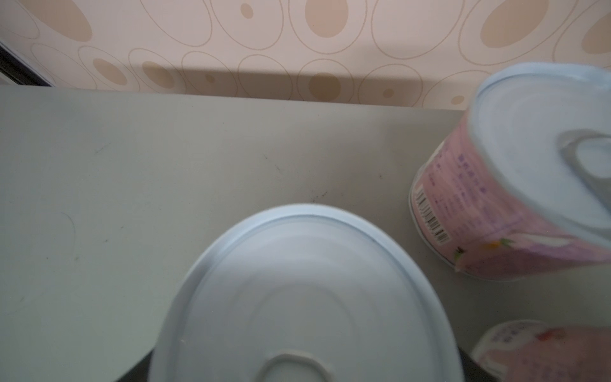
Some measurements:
Q: Are the camera and the pink can at pixel (516, 185) separated by more than 3 centimetres? Return a boolean.
A: true
Q: In terms of depth, which comes first from the camera: the point at (199, 154) or the point at (108, 346)?
A: point at (108, 346)
Q: Find the distance between the point at (81, 48) and the camera. (in cm) Number only.
A: 40.4
Q: Tell me the distance from the viewpoint to the point at (103, 161). (in cm) Number only.
A: 16.1
Q: How do the point at (447, 65) and the point at (548, 69) compare, which is closer to the camera?
A: point at (548, 69)
Q: Tell me if the point at (472, 237) is nearer to the camera than 4 centimetres. Return a boolean.
A: false
Q: Using depth, how far is the pink can at pixel (516, 185) from the point at (108, 346)? (in cm) Number only.
A: 19.0
